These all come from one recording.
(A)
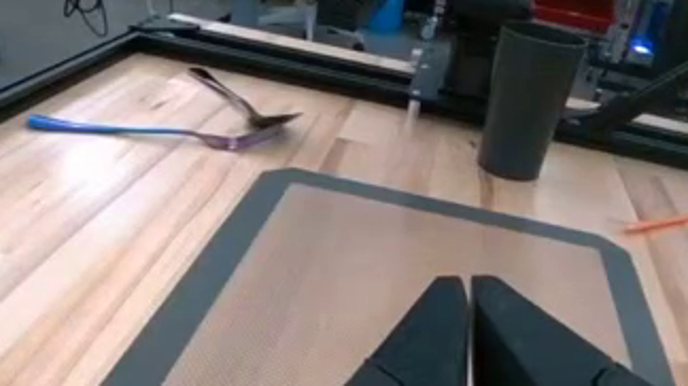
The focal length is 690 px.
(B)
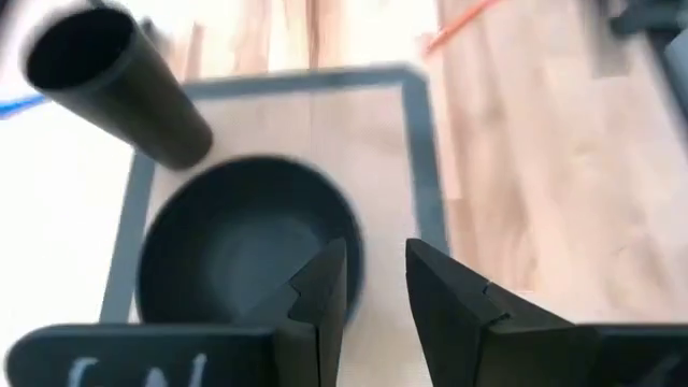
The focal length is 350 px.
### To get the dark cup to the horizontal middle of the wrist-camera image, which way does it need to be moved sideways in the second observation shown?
right

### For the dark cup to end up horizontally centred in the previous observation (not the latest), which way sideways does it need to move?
left

